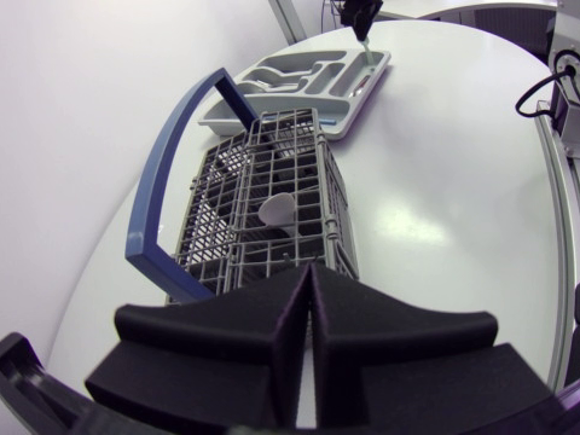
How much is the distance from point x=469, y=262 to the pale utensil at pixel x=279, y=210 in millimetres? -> 197
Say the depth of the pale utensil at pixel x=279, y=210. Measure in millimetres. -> 213
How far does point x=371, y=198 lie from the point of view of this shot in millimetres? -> 332
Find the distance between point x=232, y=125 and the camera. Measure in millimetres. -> 503
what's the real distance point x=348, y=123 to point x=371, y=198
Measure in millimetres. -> 132
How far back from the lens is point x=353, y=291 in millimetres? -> 72
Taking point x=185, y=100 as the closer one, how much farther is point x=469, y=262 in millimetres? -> 54
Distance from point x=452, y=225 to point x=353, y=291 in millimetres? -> 250
